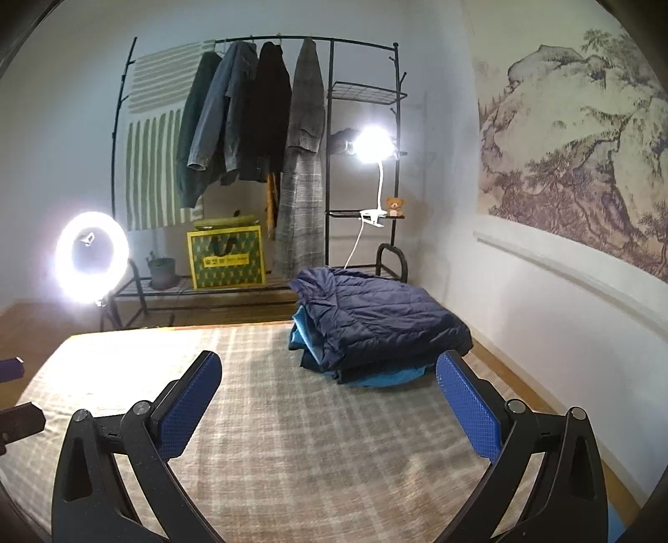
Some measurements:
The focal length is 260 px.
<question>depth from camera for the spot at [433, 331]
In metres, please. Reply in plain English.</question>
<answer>The depth of the spot at [433, 331] is 0.413 m.</answer>
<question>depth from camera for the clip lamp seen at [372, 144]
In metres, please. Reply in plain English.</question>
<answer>The depth of the clip lamp seen at [372, 144] is 0.834 m.</answer>
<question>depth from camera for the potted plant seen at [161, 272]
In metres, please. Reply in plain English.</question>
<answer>The depth of the potted plant seen at [161, 272] is 1.039 m.</answer>
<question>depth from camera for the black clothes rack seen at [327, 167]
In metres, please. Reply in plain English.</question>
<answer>The depth of the black clothes rack seen at [327, 167] is 1.083 m.</answer>
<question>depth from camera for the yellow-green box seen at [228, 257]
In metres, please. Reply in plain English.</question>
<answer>The depth of the yellow-green box seen at [228, 257] is 1.047 m.</answer>
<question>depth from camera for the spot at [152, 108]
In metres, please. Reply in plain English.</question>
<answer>The depth of the spot at [152, 108] is 0.777 m.</answer>
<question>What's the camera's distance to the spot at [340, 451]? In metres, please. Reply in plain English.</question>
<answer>In camera coordinates, the spot at [340, 451] has a depth of 0.314 m.</answer>
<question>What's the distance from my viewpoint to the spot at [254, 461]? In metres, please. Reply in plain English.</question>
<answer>The spot at [254, 461] has a depth from the camera of 0.287 m.</answer>
